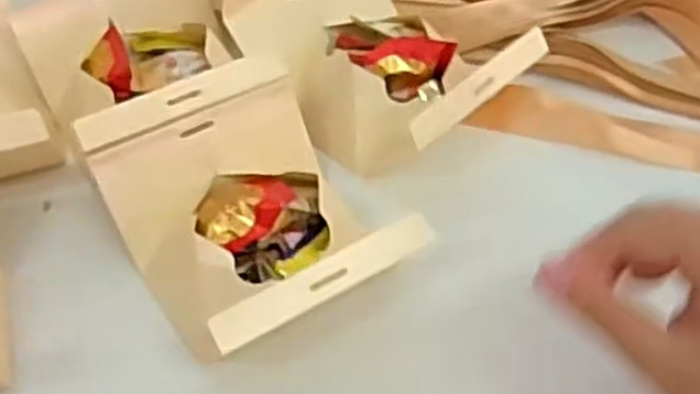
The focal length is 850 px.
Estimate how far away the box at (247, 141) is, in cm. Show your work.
Edge pixels: (188, 77), (315, 309)
Physical size: about 15.0 cm
Size in the image = sqrt((315 - 188)^2 + (309 - 77)^2) = 264 px
Depth = focal length * physical size / size in the image = 850 * 15.0 / 264 = 48.3 cm
